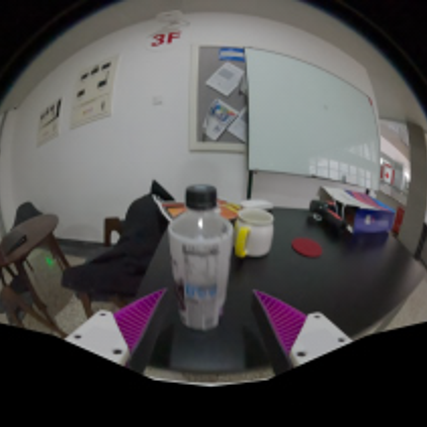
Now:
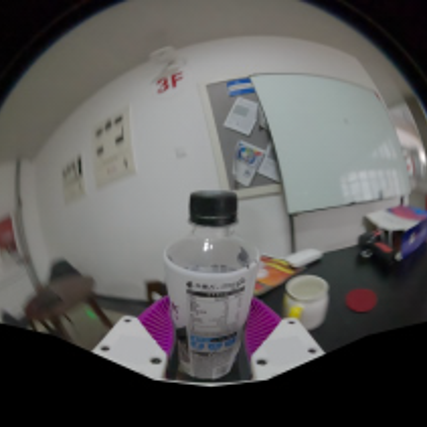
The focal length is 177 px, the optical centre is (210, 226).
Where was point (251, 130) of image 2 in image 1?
[231, 92]
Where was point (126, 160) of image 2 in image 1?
[104, 103]
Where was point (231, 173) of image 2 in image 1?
[202, 126]
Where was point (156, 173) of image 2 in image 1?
[130, 116]
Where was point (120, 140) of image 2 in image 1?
[102, 84]
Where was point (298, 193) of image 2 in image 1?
[261, 153]
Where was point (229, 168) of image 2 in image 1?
[201, 122]
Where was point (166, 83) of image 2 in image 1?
[162, 39]
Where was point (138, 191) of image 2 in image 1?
[109, 132]
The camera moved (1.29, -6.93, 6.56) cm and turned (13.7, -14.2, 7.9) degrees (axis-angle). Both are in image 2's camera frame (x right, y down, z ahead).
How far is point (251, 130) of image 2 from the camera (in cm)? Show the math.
Same point in image 1: (231, 92)
Lens distortion: too large to triangulate
Depth by eye ≈ 114.1 cm
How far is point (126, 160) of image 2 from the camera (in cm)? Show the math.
Same point in image 1: (104, 103)
Lens distortion: too large to triangulate
Depth by eye ≈ 140.2 cm
